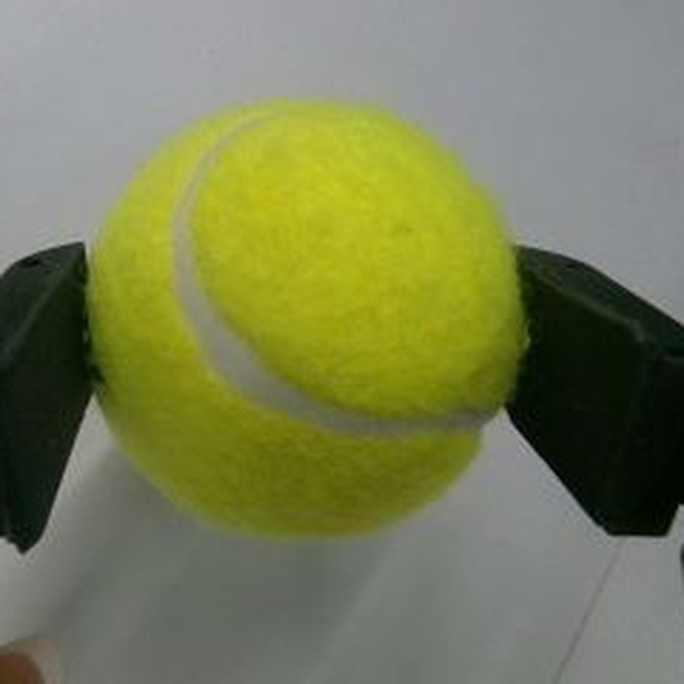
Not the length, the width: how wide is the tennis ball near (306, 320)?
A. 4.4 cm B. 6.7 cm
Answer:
B
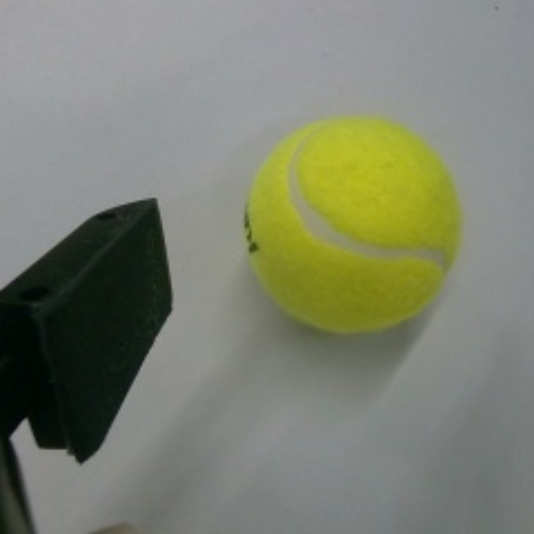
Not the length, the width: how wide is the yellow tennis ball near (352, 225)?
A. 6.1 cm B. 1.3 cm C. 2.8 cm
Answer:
A
